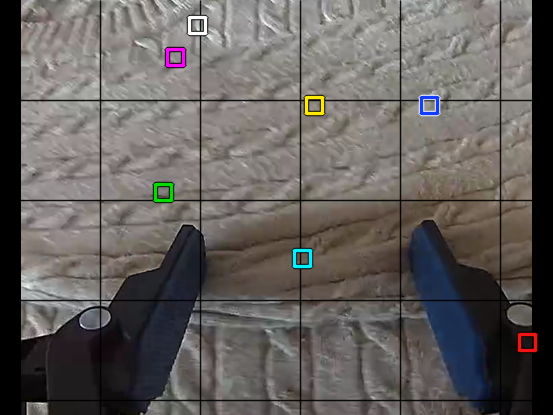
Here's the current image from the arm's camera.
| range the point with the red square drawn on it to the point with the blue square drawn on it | 0.10 m |
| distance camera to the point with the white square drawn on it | 0.18 m |
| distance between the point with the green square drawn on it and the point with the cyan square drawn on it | 0.05 m |
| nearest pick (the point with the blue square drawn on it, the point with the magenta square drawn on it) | the point with the blue square drawn on it |
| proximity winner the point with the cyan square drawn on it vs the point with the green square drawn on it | the point with the cyan square drawn on it |
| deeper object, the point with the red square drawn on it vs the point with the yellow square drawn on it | the point with the yellow square drawn on it |
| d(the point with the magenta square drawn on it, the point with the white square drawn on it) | 0.02 m |
